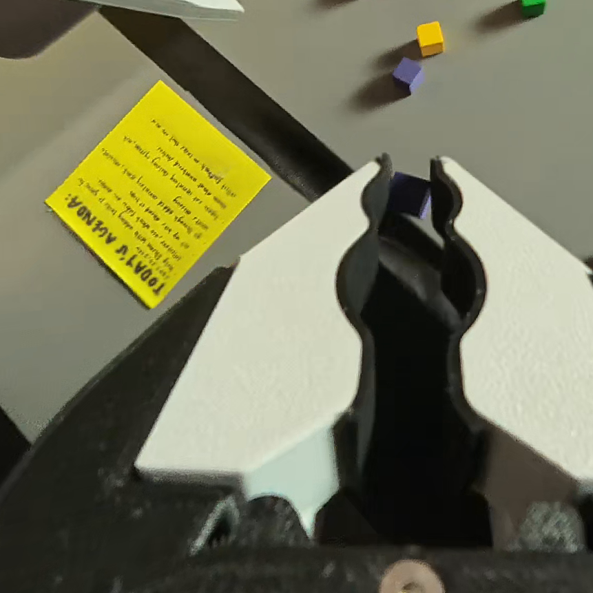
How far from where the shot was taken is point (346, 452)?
75 mm

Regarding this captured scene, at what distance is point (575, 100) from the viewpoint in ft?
0.702

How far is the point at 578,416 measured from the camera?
6.7cm

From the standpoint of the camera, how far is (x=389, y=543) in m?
0.232

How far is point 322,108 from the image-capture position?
0.250 metres

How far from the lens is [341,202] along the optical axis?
4.37 inches

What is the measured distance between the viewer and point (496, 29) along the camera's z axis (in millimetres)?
226

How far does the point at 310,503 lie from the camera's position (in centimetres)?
7.8
